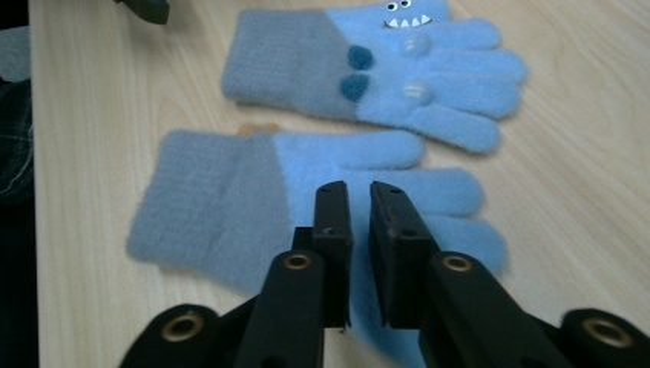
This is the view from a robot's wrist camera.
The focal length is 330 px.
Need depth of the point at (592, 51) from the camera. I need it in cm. 15.3 centimetres
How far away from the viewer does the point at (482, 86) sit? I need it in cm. 14.5 centimetres
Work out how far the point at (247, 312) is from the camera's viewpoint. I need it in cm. 6.3 centimetres
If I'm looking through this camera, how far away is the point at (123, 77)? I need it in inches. 7.2 inches
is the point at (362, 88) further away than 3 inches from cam Yep
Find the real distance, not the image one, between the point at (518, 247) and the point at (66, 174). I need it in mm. 199 millimetres
